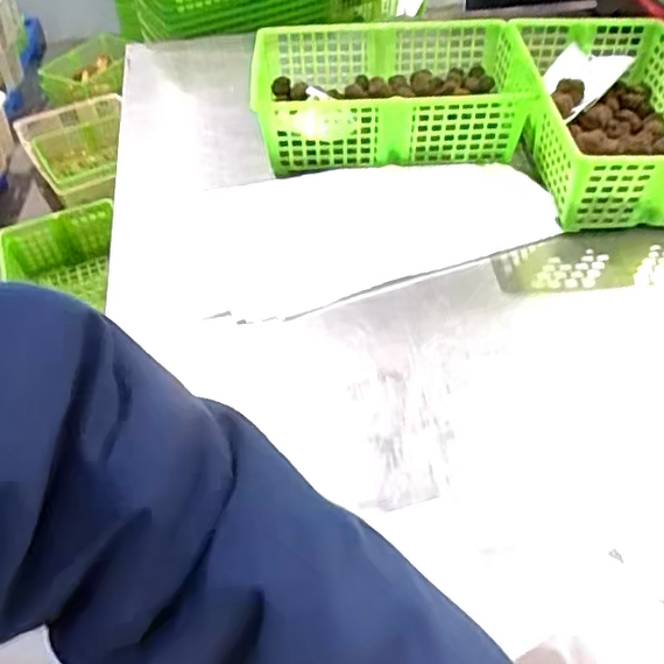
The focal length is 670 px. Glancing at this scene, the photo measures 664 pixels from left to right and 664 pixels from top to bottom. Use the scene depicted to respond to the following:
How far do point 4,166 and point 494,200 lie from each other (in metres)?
1.75

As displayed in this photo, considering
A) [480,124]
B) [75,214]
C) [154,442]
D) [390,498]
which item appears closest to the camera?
[154,442]

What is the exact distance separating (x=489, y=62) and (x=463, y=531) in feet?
2.08

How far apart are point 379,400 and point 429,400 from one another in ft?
0.15

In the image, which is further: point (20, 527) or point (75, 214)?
point (75, 214)

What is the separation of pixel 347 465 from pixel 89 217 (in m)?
0.94

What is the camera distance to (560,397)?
0.60m

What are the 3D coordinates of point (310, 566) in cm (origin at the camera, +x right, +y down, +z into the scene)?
(-0.8, 8.8, 25.1)

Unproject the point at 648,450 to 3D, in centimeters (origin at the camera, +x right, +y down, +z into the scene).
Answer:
(26.2, 9.8, 55.7)

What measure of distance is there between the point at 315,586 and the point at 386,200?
28.52 inches

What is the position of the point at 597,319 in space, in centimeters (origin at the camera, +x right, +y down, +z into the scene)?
(26.2, -1.2, 66.4)

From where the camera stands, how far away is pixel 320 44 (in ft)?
2.90

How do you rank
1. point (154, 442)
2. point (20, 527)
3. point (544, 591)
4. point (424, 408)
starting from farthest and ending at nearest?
1. point (424, 408)
2. point (544, 591)
3. point (154, 442)
4. point (20, 527)

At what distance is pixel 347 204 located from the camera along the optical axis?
921mm

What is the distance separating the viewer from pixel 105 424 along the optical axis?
0.802 feet

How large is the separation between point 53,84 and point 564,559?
2.52 m

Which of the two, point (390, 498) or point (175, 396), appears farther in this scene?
point (390, 498)

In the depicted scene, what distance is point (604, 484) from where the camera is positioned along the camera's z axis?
538mm

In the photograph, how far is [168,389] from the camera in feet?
0.88

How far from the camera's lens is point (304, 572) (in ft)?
0.82

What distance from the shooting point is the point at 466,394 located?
2.018ft

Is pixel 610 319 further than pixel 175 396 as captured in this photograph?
Yes

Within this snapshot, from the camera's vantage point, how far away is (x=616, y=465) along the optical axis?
1.799 feet
